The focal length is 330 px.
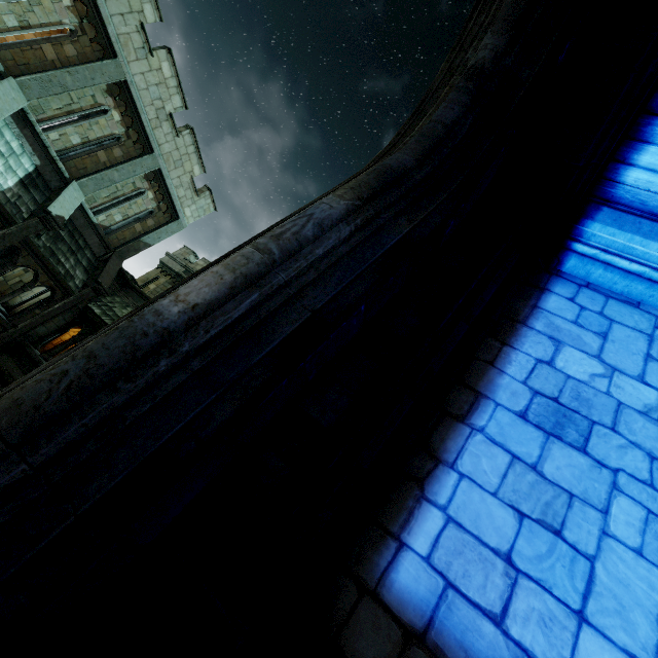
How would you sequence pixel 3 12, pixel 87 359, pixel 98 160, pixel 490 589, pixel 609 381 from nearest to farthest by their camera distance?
pixel 87 359
pixel 490 589
pixel 609 381
pixel 3 12
pixel 98 160

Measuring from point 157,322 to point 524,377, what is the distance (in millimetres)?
2982

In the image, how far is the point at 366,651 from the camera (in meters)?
1.80

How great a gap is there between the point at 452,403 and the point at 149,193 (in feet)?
55.3

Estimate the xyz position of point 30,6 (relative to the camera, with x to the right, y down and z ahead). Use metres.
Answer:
(-8.85, -9.55, 9.75)

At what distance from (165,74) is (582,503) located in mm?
17668

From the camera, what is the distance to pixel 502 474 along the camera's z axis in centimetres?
240

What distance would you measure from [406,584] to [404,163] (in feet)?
8.07

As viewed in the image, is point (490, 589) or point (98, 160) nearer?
point (490, 589)

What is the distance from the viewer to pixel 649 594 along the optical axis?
77.3 inches

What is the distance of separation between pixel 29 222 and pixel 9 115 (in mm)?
3280

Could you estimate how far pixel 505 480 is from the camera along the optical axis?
2377 millimetres

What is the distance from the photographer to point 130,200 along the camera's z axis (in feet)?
47.8

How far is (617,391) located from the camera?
2.82 metres

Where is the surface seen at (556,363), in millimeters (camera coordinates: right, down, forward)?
(2079, 314, 3004)

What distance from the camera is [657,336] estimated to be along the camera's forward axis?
3.22 meters

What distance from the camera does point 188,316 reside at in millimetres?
1118

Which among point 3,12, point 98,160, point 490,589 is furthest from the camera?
point 98,160

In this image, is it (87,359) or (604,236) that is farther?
(604,236)

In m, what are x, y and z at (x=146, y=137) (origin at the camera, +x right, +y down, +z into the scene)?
(-7.59, -7.98, 13.69)

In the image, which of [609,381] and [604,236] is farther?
[604,236]

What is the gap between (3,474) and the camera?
83 centimetres

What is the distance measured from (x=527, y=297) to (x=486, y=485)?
7.03 feet
